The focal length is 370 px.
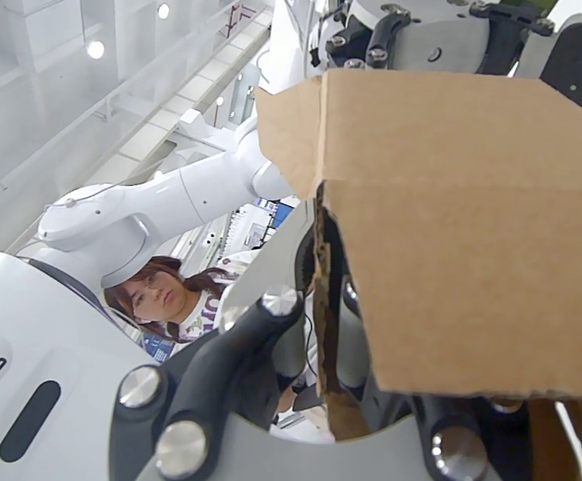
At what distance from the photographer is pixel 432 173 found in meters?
0.081

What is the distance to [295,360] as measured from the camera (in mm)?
91

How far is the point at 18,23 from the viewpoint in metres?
3.867

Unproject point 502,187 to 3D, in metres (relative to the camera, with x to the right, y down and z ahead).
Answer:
(0.047, -0.012, 0.075)

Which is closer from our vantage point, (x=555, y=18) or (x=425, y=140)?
(x=425, y=140)

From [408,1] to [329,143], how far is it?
0.145 metres

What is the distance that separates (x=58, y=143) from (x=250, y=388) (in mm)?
5565

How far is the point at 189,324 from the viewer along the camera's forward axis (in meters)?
1.098

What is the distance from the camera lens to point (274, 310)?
87 millimetres

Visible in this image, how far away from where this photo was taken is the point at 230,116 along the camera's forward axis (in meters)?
6.093

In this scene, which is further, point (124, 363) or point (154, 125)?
point (154, 125)

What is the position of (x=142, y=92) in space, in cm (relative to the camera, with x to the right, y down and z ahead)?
(-222.2, -221.9, 548.9)

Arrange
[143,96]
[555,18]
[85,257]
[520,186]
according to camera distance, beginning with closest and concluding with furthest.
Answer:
[520,186] → [555,18] → [85,257] → [143,96]

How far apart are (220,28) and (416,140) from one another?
727.5 cm

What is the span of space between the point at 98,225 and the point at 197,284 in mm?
623

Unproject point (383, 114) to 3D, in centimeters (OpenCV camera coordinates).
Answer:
(2.7, -3.7, 10.2)

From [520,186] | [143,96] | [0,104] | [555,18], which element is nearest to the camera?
[520,186]

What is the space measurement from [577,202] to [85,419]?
1.483 ft

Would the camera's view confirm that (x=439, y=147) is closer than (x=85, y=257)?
Yes

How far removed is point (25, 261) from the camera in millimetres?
470

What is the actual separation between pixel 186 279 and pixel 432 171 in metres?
1.088

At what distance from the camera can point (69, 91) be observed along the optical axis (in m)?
4.631

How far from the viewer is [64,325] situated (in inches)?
16.16
